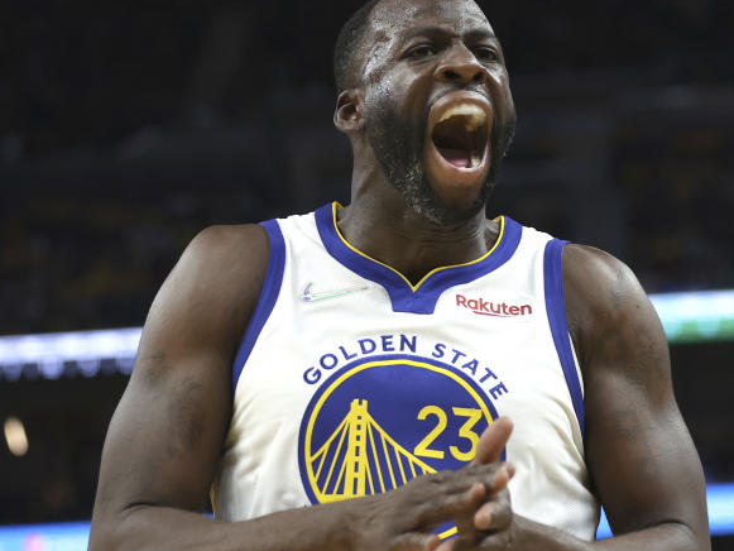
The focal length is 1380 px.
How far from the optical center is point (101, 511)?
2187 mm

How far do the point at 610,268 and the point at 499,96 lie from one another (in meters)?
0.37

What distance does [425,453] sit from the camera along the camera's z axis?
2205 millimetres

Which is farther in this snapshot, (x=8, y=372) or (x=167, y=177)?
(x=167, y=177)

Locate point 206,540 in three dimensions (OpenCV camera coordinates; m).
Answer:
(-0.24, 0.39, 2.06)

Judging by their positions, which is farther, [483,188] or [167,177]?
[167,177]

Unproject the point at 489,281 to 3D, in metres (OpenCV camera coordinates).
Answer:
(0.22, 0.01, 2.46)

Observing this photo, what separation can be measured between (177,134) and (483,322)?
66.0ft

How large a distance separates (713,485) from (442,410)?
1453 centimetres

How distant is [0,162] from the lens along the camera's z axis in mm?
22377

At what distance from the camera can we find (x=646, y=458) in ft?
7.47

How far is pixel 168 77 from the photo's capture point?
23576 millimetres

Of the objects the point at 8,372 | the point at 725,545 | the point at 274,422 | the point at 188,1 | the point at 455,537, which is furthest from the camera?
the point at 188,1

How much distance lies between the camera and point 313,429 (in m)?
2.22

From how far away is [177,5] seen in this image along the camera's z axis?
24.8m

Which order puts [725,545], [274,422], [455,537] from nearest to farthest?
[455,537], [274,422], [725,545]

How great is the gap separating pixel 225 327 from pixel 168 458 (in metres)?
0.25

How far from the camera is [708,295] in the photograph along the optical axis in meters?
15.9

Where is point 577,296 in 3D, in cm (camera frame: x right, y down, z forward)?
(38, 4, 245)

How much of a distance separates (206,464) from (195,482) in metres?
0.05

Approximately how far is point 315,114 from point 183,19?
6954 mm

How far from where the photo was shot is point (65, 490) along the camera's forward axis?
60.5 feet

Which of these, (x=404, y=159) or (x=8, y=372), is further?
(x=8, y=372)
